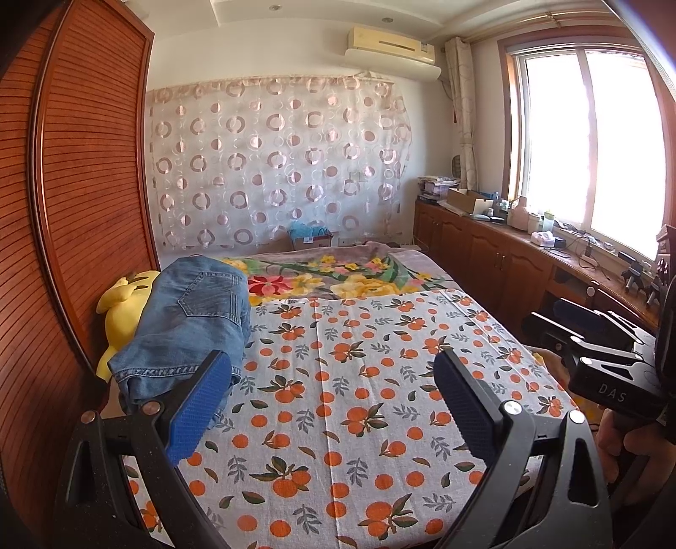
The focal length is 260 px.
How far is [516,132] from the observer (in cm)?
128.5

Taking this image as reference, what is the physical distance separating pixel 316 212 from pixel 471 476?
203.7 centimetres

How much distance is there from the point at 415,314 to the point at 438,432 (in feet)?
0.847

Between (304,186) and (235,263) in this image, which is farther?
(304,186)

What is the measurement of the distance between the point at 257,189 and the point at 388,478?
1986 mm

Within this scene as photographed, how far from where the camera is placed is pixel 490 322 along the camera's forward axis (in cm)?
45.0

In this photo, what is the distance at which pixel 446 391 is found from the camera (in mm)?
89

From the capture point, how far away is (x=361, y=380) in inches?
13.32

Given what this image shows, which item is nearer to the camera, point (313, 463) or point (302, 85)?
point (313, 463)

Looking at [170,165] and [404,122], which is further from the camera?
[404,122]

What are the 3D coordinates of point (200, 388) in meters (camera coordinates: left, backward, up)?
(0.045, -0.075, -0.035)

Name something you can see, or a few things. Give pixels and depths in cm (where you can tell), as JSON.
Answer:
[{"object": "bed", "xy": [338, 422], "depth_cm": 27.6}, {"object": "jeans", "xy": [190, 321], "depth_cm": 28.6}, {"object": "wardrobe", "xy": [85, 190]}, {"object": "yellow plush toy", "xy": [123, 313], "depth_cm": 53.6}]

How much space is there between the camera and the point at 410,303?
20.55 inches

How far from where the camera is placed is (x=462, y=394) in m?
0.076

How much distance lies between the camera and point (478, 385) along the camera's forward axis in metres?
0.074

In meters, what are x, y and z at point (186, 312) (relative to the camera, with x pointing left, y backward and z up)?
(0.192, -0.305, -0.037)

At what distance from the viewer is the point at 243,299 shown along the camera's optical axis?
0.361m

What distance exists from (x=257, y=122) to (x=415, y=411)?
201.0 cm
